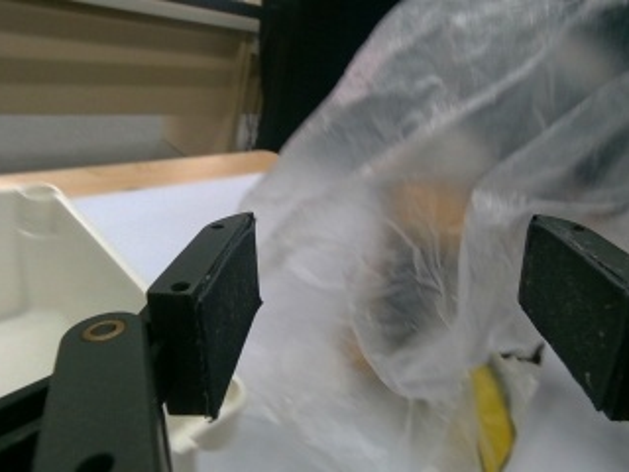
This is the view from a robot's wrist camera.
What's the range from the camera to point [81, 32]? 135.2 cm
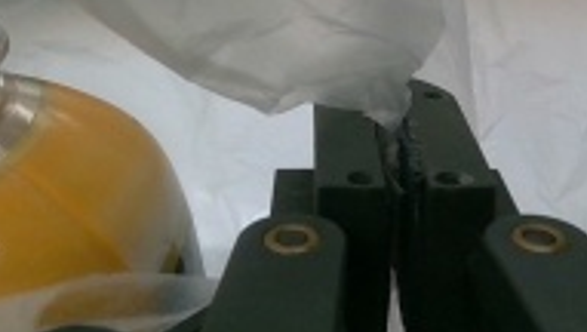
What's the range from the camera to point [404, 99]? 11.3 cm
